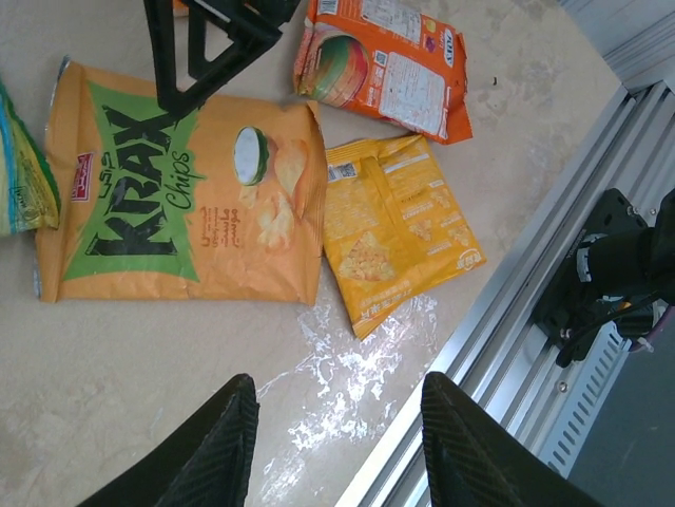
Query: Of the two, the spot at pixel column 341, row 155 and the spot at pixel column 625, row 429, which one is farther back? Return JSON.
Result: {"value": "spot at pixel column 625, row 429"}
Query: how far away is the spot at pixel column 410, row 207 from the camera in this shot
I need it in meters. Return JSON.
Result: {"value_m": 0.347}
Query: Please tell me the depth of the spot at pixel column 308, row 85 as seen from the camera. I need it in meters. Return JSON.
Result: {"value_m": 0.334}
